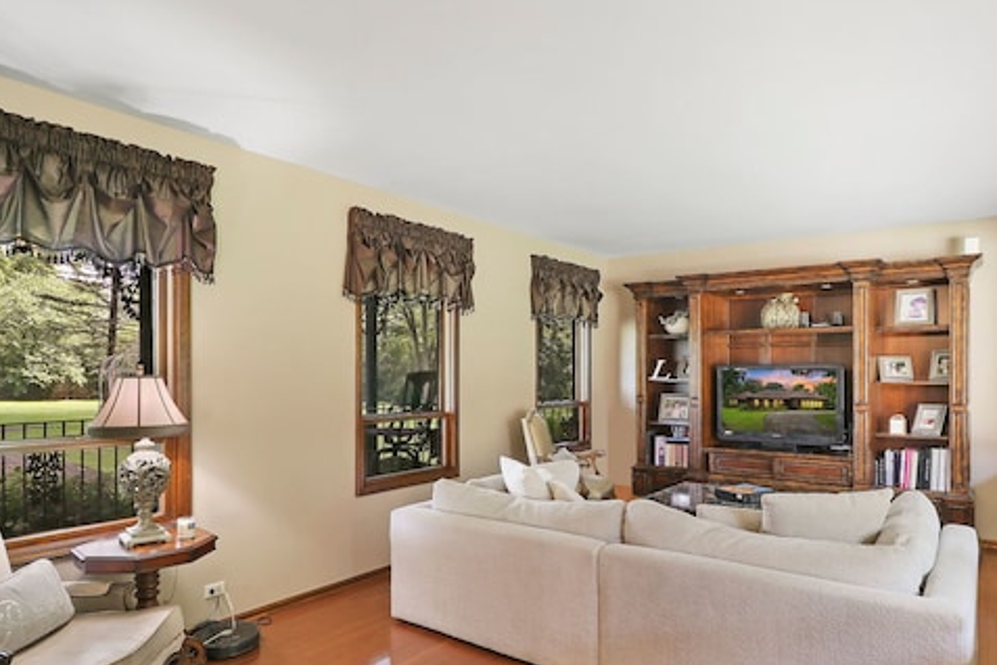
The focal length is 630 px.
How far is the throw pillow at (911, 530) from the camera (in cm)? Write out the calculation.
Opposite edges: (888, 511), (938, 549)
Actual size ≈ 23.8 cm
Size in the image = √((938 - 888)² + (549 - 511)²) = 63 px
Depth = focal length · actual size / size in the image = 630 · 23.8 / 63 = 238.0 cm
